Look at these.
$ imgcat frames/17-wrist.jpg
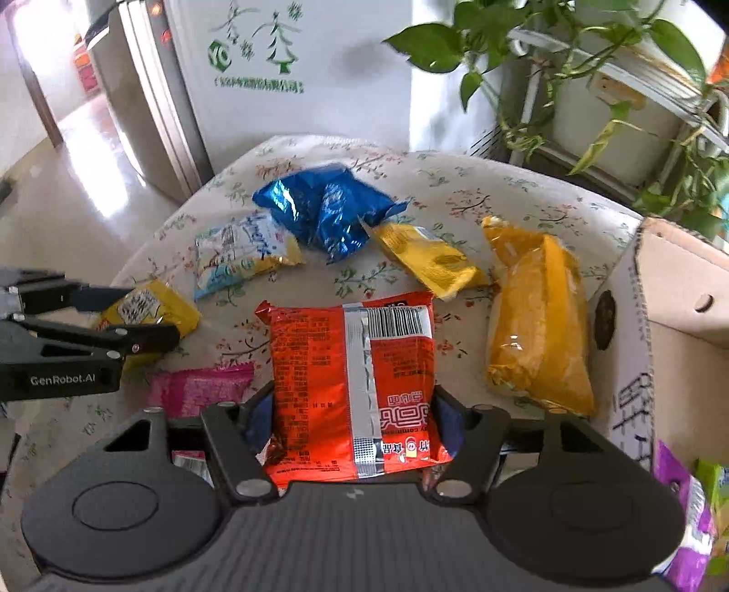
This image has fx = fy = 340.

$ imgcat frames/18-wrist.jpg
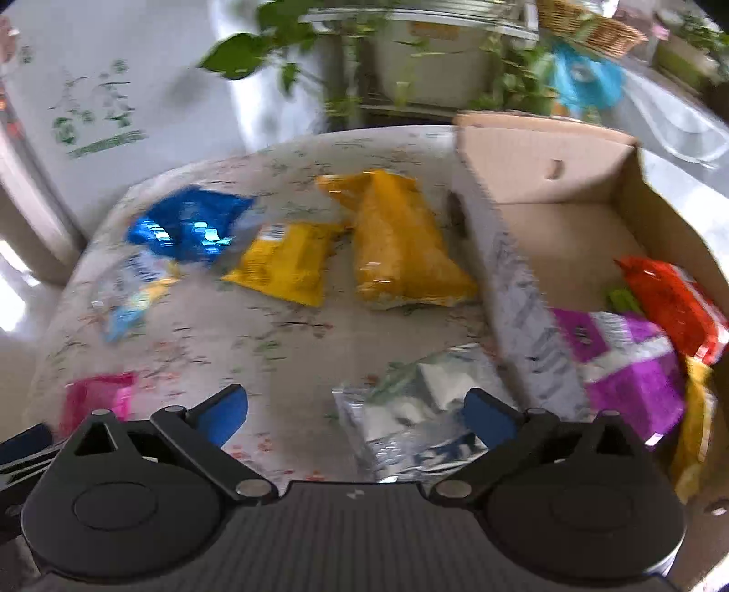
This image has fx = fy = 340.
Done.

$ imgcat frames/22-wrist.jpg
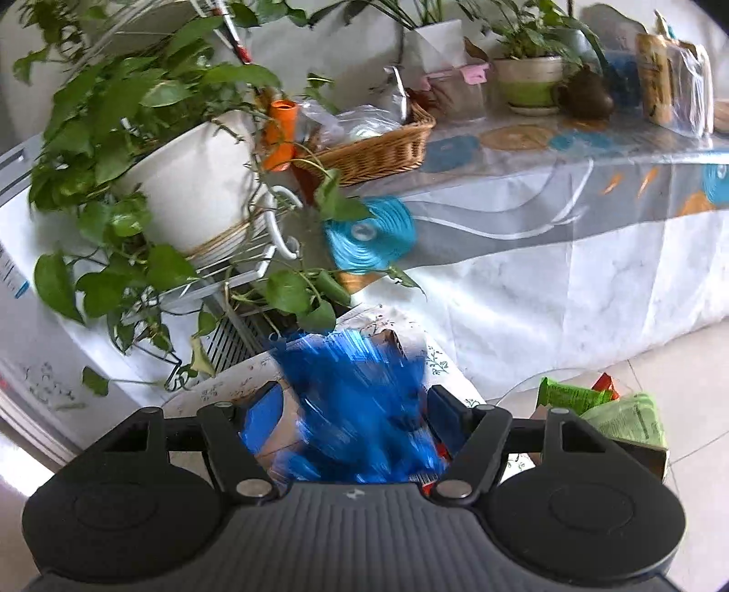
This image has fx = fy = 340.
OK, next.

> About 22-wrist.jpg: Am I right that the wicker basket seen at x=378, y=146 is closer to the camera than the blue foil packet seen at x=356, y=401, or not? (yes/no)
no
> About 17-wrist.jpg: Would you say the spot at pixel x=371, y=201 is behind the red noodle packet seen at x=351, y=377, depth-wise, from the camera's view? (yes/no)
yes
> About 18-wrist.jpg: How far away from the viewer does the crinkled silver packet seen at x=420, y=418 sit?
145 millimeters
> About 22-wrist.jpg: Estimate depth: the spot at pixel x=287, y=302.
331 millimeters
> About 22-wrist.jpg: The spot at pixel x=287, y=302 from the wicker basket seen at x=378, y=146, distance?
214 millimeters
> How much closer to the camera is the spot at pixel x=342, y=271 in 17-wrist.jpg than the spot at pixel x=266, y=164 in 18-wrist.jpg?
105 millimeters
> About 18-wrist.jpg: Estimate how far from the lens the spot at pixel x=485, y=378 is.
157 millimeters
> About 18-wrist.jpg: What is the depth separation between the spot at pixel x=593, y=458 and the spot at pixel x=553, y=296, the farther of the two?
141 millimeters
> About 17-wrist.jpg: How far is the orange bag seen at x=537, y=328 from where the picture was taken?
152 millimeters
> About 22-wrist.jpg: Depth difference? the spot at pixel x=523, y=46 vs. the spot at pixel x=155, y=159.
114 millimeters
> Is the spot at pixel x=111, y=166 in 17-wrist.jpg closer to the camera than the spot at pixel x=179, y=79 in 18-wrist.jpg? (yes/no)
no
